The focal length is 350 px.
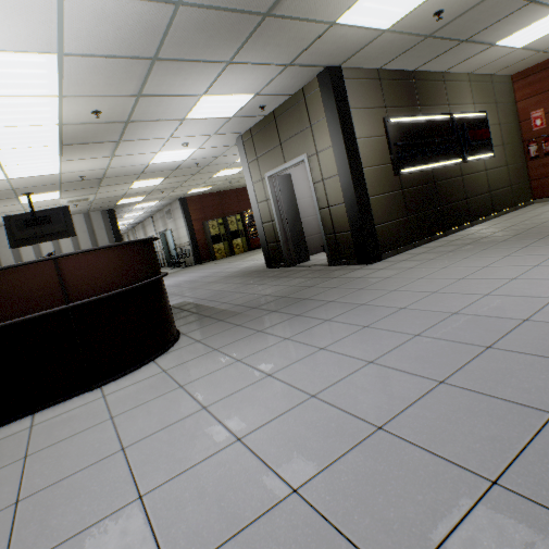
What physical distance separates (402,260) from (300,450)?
14.8 ft

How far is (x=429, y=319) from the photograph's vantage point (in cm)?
286

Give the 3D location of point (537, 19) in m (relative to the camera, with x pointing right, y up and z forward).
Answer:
(4.29, 4.18, 5.49)

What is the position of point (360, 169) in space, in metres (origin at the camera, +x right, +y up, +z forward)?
(1.44, 1.78, 5.75)

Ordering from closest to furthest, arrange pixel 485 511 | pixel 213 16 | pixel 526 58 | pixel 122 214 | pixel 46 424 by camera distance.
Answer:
pixel 485 511
pixel 46 424
pixel 213 16
pixel 526 58
pixel 122 214

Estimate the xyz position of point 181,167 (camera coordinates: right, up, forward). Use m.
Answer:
(-2.77, 3.18, 10.08)

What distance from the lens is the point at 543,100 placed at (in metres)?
8.21

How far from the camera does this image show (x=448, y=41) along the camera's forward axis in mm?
5560

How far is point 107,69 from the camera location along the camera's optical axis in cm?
398

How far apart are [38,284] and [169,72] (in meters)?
3.21

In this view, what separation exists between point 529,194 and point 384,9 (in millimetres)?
7232

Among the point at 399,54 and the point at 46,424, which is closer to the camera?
the point at 46,424

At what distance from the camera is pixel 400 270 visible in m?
4.92

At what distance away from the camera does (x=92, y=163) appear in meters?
7.59

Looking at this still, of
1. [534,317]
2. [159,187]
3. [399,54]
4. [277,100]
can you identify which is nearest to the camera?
[534,317]

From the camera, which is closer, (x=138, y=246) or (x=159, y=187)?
(x=138, y=246)

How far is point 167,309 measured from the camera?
394cm

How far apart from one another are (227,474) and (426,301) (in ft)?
8.02

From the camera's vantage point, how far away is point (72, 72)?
3.87m

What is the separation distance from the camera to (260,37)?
13.4 feet

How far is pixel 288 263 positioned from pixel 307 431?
6207 mm

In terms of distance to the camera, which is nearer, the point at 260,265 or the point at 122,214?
the point at 260,265

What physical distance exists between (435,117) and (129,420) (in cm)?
732
